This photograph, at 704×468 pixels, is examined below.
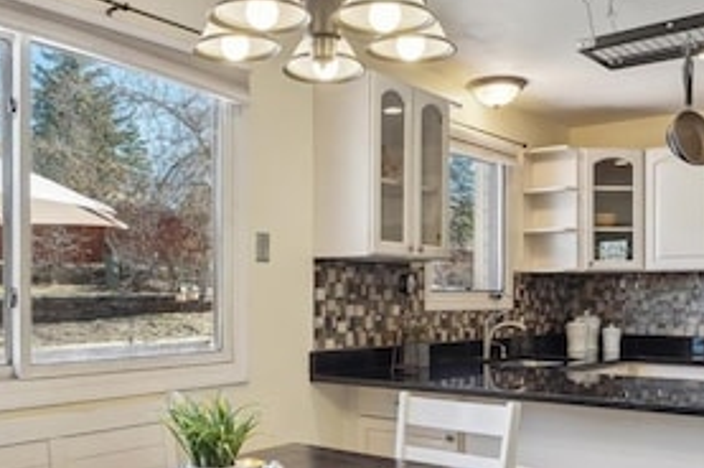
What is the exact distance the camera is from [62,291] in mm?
2574

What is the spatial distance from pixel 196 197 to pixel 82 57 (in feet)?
2.21

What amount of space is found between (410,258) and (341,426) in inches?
31.9

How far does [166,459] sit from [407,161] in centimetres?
167

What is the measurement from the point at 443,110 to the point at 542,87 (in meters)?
1.07

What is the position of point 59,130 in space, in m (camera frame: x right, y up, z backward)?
(-0.96, 0.33, -2.61)

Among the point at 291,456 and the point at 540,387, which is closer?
the point at 291,456

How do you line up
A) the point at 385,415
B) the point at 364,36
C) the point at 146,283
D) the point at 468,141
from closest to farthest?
the point at 364,36, the point at 146,283, the point at 385,415, the point at 468,141

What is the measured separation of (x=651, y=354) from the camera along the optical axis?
209 inches

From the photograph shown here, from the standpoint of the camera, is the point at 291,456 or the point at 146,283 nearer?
the point at 291,456

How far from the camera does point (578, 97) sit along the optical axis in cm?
494

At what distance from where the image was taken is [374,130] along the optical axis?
3.36 meters

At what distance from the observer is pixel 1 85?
8.03 feet

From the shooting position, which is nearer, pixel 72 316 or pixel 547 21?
pixel 72 316

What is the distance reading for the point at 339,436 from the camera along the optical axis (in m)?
3.51

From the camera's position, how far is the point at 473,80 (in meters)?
4.33

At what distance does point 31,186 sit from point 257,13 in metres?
1.21

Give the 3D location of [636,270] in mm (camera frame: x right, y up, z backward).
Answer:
(1749, -237, -5035)

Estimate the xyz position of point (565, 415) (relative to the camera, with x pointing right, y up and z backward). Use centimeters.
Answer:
(77, -66, -291)

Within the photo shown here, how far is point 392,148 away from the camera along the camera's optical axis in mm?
3510

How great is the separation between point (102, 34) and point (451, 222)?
2.07 metres

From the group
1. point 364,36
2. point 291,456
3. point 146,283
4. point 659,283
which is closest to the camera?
point 364,36

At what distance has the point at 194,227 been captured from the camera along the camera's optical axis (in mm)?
3058
